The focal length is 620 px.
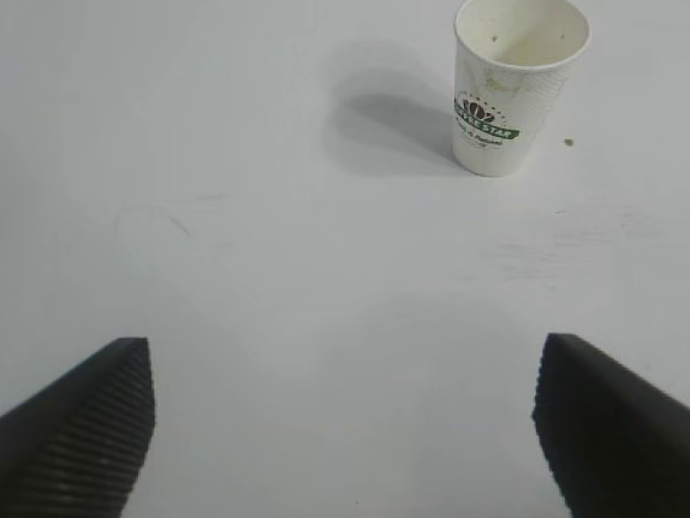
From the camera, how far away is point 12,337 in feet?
1.370

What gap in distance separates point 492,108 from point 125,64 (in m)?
0.342

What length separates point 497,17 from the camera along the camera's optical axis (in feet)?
1.389

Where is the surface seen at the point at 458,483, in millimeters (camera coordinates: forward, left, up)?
(360, -65, -128)

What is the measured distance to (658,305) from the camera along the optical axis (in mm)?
416

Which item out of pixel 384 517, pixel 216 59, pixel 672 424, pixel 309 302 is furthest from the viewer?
pixel 216 59

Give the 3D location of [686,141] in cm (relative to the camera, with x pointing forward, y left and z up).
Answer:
(49.7, -27.6, 9.5)

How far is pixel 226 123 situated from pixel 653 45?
394mm

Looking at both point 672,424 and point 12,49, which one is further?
point 12,49

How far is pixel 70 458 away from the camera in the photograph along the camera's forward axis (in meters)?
0.091

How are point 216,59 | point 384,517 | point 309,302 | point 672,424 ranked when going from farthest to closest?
point 216,59, point 309,302, point 384,517, point 672,424

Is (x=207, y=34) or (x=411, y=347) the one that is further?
(x=207, y=34)

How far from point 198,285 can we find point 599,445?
36.4cm

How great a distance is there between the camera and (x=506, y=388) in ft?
1.275

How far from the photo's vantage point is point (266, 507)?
1.168ft

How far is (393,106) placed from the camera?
1.732 ft

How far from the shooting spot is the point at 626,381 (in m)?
0.100

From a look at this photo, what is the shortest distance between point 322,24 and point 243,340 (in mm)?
334

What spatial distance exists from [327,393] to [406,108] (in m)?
0.259

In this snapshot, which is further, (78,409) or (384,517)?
(384,517)

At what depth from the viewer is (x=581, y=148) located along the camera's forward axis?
0.496m

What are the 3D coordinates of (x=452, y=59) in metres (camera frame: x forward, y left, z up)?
(0.563, -0.099, 0.183)

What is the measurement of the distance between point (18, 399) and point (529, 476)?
0.312 meters
